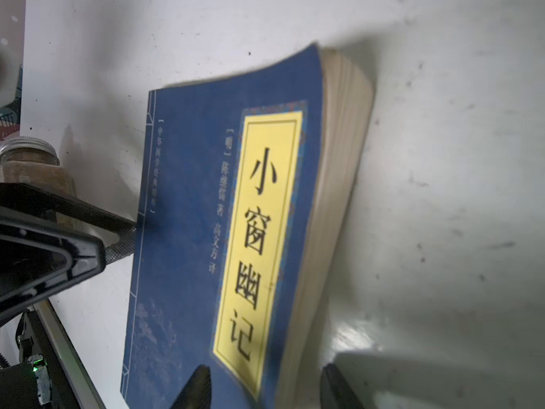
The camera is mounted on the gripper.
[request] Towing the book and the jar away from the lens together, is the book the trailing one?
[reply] yes
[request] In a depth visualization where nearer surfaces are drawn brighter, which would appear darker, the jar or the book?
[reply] the jar
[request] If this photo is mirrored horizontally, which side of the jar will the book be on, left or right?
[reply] left
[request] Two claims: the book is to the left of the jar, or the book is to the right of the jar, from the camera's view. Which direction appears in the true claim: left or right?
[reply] right
